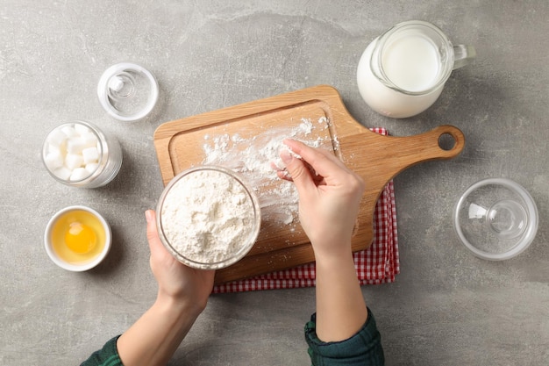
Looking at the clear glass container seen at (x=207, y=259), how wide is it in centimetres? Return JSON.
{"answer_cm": 12.3}

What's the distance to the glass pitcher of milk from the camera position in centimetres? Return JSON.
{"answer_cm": 87.8}

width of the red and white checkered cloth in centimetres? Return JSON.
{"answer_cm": 25.9}

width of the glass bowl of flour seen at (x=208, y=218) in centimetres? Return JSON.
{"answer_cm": 12.2}

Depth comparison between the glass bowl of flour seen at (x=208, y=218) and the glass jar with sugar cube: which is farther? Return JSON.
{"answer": "glass jar with sugar cube"}

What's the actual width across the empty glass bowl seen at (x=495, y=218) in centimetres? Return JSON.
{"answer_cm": 11.6}

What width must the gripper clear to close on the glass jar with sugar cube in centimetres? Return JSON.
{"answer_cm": 8.6}

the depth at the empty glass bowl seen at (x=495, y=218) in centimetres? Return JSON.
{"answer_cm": 94.7}

